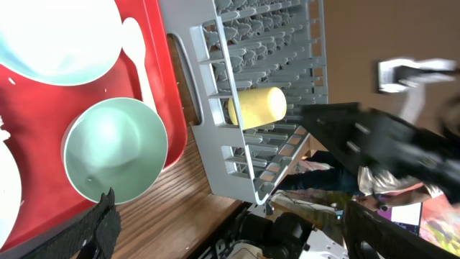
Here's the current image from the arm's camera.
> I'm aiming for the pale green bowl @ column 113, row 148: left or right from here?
Left
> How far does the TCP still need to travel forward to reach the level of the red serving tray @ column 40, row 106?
14.6 centimeters
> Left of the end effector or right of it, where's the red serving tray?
Left
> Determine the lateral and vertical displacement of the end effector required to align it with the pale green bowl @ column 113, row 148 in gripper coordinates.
Left by 14.7 centimeters and down by 7.8 centimeters
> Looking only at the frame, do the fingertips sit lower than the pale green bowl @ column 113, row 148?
Yes
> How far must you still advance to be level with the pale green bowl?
18.2 centimeters
